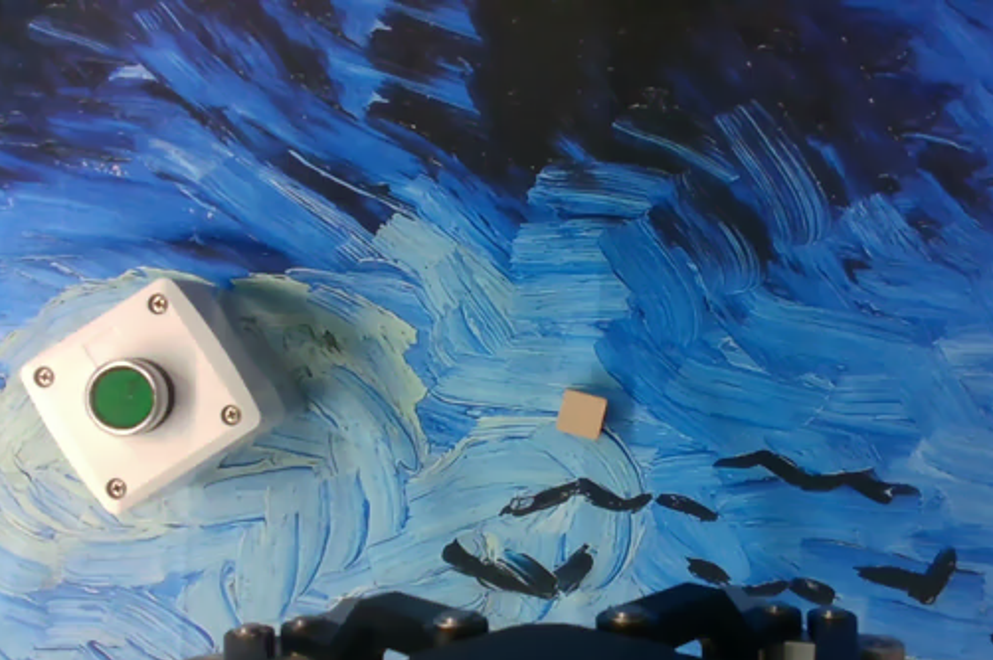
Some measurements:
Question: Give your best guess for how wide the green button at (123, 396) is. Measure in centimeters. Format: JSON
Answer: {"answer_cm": 2.2}

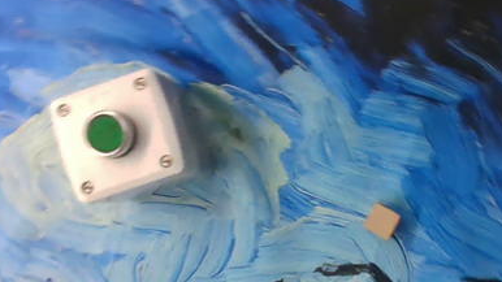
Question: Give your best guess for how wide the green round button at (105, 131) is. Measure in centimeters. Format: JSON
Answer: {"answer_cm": 2.1}

